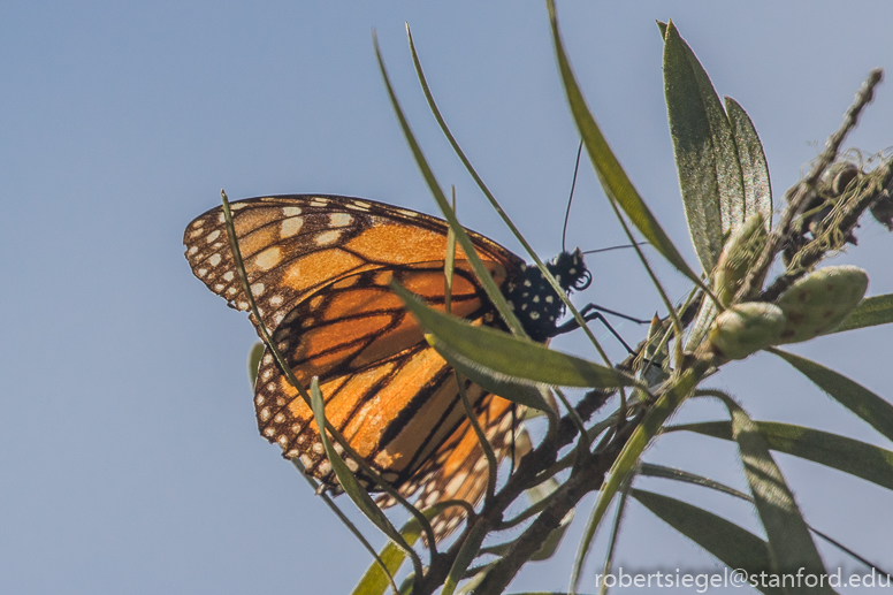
The estimated length of the green leaf located at <444, 205> is 2 in.
The green leaf located at <444, 205> is at a depth of 6 in.
